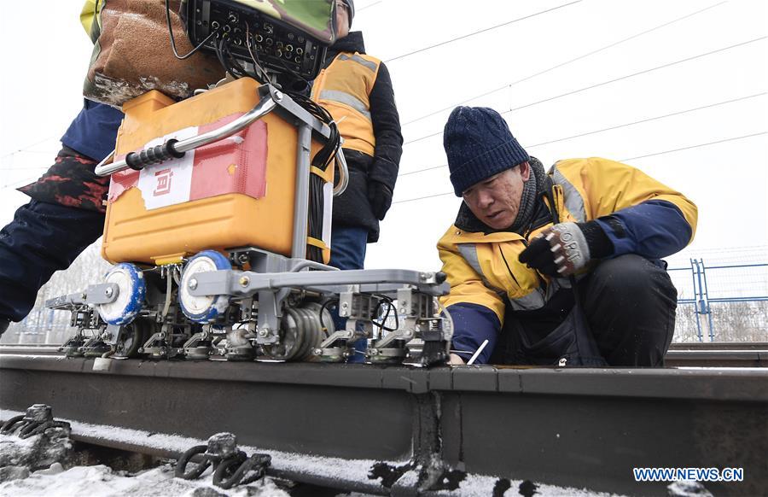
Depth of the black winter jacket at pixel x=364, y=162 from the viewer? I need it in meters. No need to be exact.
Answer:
1.8 m
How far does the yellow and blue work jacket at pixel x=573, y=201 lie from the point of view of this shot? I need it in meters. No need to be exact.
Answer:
1.4 m
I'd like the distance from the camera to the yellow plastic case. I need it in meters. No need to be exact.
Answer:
1.2 m
